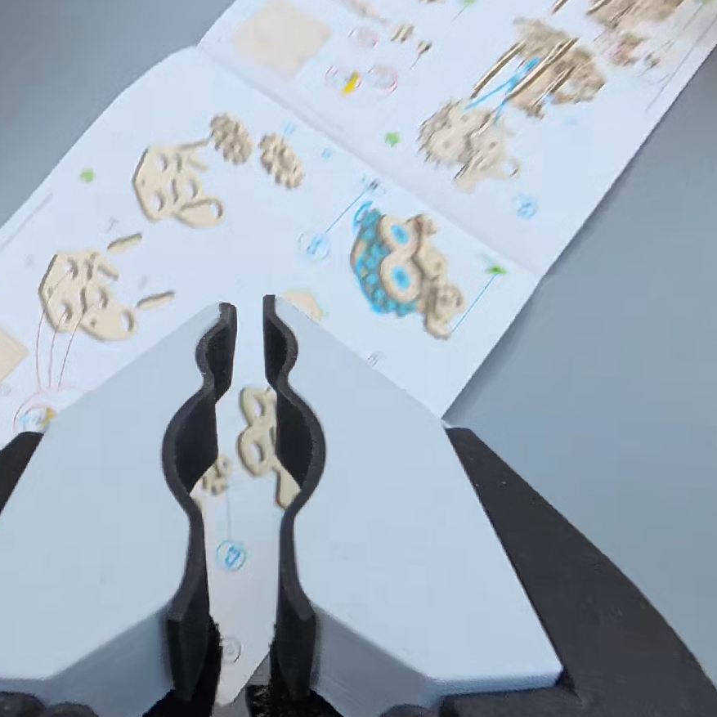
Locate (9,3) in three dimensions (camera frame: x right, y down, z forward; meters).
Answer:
(-0.126, -0.128, 0.219)

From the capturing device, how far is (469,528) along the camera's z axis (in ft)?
0.271

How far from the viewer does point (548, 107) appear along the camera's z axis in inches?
9.45

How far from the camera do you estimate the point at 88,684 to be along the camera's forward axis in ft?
0.202

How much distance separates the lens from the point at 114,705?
0.066 meters

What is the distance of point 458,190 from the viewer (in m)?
0.222

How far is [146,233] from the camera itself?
195 mm

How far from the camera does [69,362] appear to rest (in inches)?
7.09

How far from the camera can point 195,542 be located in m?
0.076

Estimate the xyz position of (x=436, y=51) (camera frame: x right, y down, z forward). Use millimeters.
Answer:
(24, -108, 240)

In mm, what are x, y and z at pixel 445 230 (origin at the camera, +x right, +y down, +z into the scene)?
(25, -41, 215)

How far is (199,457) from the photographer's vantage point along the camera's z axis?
10.4cm
